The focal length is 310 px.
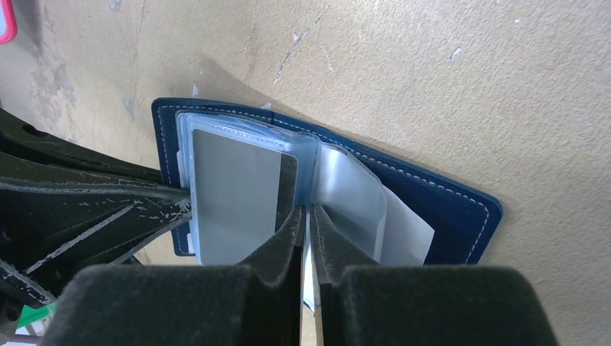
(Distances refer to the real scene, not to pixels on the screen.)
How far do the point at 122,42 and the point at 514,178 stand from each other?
0.237 m

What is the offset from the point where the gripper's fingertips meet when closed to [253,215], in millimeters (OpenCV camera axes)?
(-27, 3, 9)

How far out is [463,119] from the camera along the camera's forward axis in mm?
103

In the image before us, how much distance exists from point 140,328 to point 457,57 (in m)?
0.106

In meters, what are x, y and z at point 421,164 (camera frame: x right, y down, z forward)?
(0.041, -0.005, 0.116)

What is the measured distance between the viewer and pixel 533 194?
98 millimetres

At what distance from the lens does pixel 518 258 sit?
10.7 centimetres

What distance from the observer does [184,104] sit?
148 mm

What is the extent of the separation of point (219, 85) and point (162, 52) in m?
0.050

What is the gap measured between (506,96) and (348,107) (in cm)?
5.5

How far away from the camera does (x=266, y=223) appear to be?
158 mm

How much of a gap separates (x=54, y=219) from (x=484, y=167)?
17.5cm

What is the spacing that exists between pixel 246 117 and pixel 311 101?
3.6 cm

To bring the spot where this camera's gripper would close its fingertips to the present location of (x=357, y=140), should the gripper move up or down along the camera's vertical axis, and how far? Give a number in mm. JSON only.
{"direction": "up", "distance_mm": 30}

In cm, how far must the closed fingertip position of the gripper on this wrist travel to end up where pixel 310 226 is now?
3.8

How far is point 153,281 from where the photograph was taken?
0.107 feet

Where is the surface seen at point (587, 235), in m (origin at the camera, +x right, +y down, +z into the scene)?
(0.084, 0.017, 0.094)

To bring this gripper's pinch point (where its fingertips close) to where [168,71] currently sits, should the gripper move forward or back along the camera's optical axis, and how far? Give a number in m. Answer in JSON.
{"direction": "forward", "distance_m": 0.037}

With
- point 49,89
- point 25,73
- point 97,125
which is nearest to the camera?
point 97,125

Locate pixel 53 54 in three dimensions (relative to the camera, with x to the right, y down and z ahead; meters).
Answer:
(-0.232, -0.112, 0.278)

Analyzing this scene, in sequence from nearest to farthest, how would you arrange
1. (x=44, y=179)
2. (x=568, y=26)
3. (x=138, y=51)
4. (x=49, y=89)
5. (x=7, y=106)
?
(x=568, y=26) → (x=44, y=179) → (x=138, y=51) → (x=49, y=89) → (x=7, y=106)

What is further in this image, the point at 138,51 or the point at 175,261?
the point at 175,261

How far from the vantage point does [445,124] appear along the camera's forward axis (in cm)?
10.6

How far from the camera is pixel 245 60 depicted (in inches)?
5.87

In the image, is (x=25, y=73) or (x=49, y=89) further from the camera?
(x=25, y=73)

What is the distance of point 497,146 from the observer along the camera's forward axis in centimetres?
10.0

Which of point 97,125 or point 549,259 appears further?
point 97,125
